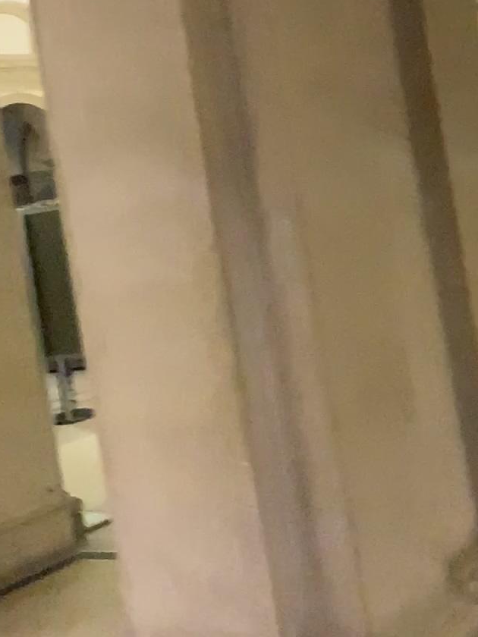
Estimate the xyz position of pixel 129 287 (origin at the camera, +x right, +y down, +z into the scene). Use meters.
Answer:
(-0.32, -0.09, 3.56)

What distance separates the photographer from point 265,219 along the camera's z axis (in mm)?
3449

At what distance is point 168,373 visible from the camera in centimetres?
354

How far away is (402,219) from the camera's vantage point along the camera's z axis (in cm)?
409

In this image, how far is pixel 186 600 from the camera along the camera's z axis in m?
3.62

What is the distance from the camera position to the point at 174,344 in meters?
3.51

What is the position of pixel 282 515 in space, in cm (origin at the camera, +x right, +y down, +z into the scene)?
(12, 56, 352)

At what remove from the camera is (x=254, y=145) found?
11.3 ft

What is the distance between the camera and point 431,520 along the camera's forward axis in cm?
402

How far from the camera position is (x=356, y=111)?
3.77 metres

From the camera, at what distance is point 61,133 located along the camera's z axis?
11.9 feet
